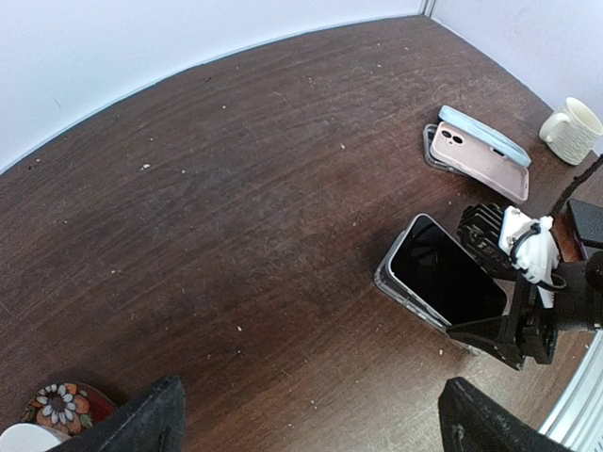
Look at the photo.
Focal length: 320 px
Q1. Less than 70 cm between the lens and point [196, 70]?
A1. yep

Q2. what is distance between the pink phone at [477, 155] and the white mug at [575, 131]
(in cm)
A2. Estimated: 22.3 cm.

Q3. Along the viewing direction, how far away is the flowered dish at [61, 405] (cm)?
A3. 21.2 cm.

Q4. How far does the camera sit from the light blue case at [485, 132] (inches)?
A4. The light blue case at [485, 132] sits about 15.6 in away.

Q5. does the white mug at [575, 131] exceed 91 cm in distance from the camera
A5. nope

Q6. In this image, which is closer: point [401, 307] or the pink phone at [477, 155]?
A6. Point [401, 307] is closer to the camera.

